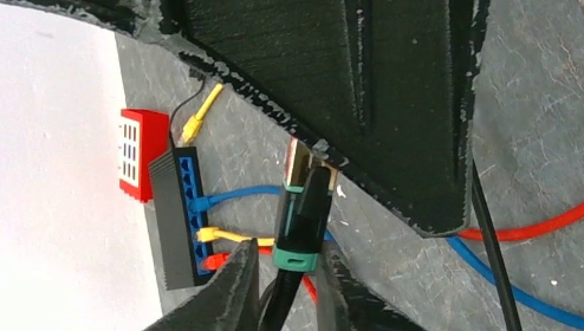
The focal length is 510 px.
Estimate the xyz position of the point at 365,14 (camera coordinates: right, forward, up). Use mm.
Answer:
(14, 101, 29)

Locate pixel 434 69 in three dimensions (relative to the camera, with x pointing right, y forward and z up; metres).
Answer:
(0.030, 0.108, 0.020)

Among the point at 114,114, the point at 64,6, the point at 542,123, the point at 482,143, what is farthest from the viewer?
the point at 114,114

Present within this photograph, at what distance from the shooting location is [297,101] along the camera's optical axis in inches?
4.20

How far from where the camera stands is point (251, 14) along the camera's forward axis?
0.326ft

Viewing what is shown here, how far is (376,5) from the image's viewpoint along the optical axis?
0.102 m

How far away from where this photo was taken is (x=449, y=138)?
11.4cm

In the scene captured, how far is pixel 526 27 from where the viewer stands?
10.06 inches

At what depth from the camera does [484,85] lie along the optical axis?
0.275 m

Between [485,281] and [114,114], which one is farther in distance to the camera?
[114,114]

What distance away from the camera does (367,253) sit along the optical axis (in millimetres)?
346

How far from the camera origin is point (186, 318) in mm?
89

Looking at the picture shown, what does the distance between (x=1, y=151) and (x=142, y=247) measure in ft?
0.642

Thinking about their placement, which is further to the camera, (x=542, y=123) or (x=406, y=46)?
(x=542, y=123)

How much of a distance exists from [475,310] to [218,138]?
0.294m

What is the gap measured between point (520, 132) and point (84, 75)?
578mm

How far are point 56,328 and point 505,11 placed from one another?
0.543 m

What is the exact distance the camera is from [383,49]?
0.105m

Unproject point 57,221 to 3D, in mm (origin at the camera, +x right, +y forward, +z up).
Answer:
(-275, 599, -66)

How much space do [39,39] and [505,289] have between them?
0.631m

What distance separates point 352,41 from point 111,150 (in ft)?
2.011

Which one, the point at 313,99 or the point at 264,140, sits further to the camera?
the point at 264,140

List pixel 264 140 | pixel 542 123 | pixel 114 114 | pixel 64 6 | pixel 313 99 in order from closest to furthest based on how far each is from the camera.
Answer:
1. pixel 64 6
2. pixel 313 99
3. pixel 542 123
4. pixel 264 140
5. pixel 114 114
